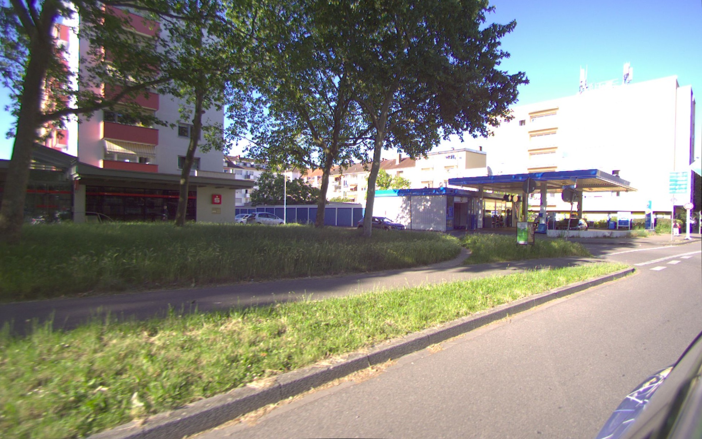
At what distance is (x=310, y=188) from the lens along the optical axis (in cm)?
6346

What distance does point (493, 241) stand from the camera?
14385mm

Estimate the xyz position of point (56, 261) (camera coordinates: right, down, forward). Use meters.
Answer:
(-5.53, 0.85, 6.92)

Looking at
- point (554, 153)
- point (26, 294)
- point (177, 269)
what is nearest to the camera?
point (26, 294)

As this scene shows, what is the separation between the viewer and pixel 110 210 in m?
27.6

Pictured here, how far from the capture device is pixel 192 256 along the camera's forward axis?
7.81 meters

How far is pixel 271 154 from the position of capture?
2337 cm

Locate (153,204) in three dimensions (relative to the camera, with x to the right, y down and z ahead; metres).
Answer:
(-15.11, -0.80, 28.40)

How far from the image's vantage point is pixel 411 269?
9.00m

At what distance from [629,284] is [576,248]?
7274 millimetres

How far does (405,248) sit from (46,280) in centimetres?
854

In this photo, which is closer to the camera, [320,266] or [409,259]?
[320,266]

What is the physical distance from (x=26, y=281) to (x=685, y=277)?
1470cm

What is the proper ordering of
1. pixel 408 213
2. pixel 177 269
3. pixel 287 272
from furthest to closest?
pixel 408 213 → pixel 287 272 → pixel 177 269

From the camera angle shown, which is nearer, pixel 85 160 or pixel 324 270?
pixel 324 270

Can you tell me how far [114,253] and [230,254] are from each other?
2207mm

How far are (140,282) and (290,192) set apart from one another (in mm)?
58151

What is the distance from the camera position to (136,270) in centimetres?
687

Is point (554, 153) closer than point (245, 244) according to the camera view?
No

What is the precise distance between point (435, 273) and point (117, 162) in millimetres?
27437

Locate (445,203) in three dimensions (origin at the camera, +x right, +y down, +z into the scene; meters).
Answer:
(9.57, -1.04, 34.90)

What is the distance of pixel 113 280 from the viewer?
6.31 meters

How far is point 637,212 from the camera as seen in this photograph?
169ft
